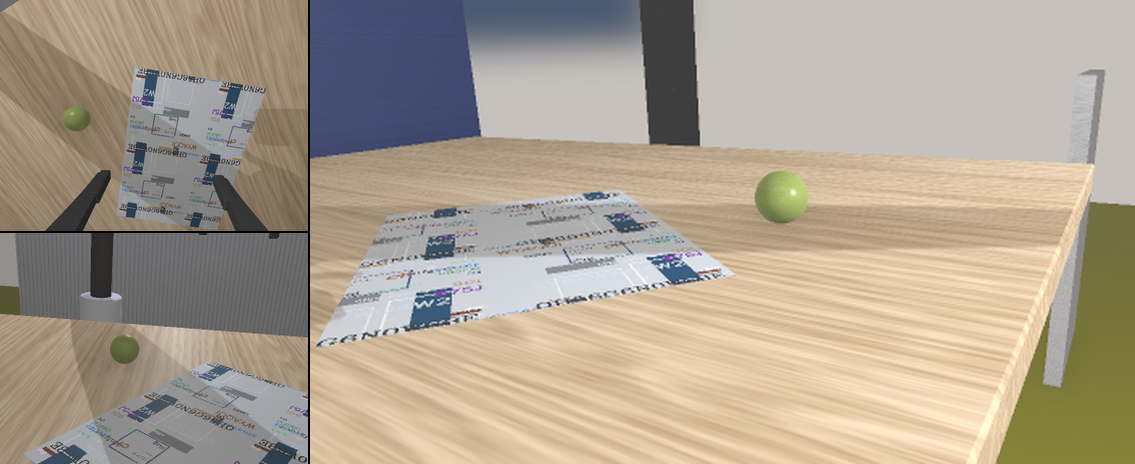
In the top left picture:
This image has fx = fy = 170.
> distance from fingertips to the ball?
185 millimeters
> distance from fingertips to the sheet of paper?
191 millimeters
